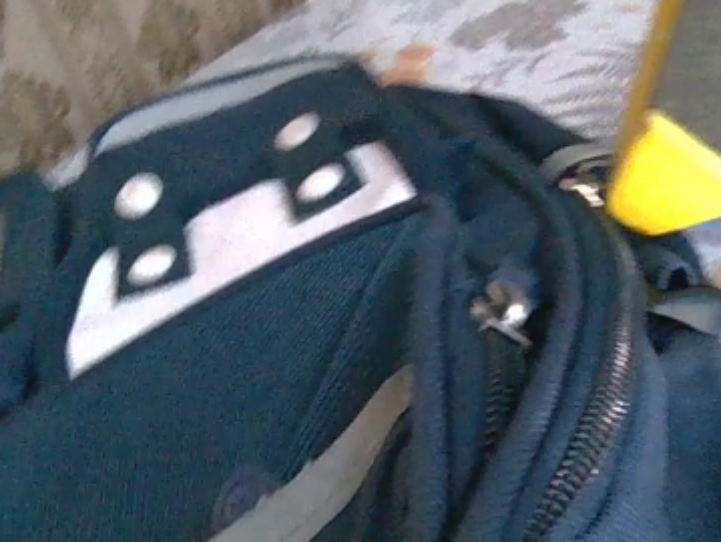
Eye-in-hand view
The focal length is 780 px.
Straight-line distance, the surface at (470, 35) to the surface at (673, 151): 45.4 cm.
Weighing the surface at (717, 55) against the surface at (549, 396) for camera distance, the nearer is the surface at (549, 396).
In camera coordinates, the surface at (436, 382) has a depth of 11.7 cm.
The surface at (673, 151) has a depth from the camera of 18.2 cm.
